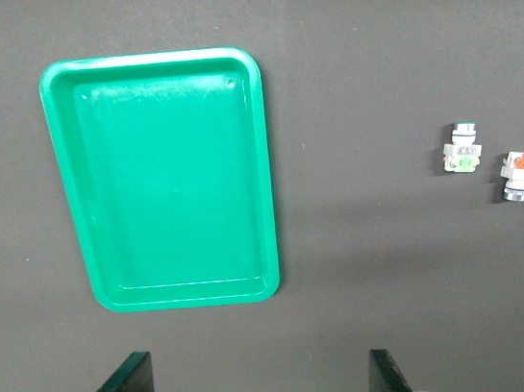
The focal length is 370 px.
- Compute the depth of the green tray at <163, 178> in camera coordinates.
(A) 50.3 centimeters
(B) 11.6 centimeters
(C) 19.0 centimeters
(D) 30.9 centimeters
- A
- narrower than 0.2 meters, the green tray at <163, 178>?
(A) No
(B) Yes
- A
